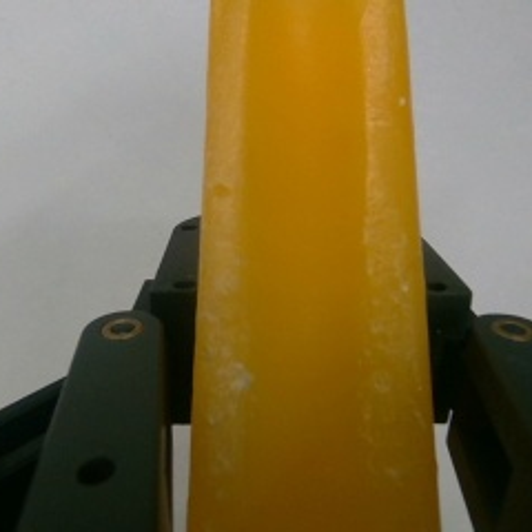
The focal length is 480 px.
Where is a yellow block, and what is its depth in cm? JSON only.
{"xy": [313, 453], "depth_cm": 6.6}
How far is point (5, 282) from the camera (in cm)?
17.5
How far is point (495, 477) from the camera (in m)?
0.069
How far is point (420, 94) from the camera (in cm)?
21.5
